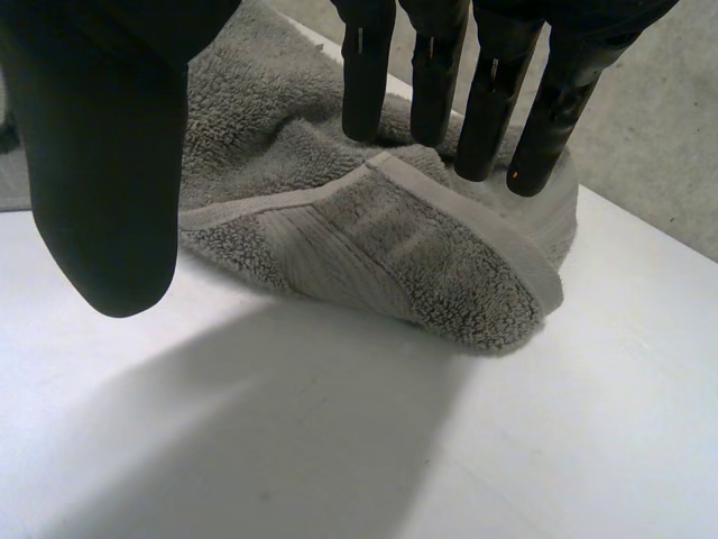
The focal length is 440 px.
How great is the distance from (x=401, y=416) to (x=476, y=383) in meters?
0.044

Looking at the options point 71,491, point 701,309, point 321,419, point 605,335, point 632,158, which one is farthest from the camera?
point 632,158

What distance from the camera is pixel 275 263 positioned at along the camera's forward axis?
0.563 ft

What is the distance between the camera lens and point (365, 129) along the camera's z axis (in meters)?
0.160

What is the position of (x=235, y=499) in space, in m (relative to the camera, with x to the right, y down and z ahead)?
(-0.032, 0.062, 0.117)

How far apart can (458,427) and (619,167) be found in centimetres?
53.3

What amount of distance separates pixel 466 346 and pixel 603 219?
37.5 cm

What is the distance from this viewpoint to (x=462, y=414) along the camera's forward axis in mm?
171

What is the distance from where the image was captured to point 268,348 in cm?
15.8

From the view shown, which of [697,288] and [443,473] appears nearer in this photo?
[443,473]

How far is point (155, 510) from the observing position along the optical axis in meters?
0.108

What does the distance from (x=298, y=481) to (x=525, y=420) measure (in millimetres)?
103

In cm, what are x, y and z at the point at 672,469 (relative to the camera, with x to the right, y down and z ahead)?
(14.2, 9.1, 19.5)

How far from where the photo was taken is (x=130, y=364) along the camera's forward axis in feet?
0.443

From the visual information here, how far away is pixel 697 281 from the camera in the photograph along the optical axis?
0.444 meters

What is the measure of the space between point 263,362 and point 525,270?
0.128m

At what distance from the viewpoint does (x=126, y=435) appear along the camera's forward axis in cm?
11.9

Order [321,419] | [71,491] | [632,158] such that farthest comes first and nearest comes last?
1. [632,158]
2. [321,419]
3. [71,491]

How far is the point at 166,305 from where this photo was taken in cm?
15.6

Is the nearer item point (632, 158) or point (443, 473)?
point (443, 473)

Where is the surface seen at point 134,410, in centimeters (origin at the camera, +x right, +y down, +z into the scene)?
(-6.3, 4.1, 12.5)

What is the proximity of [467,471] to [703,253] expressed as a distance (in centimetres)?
56.4

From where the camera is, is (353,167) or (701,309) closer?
(353,167)
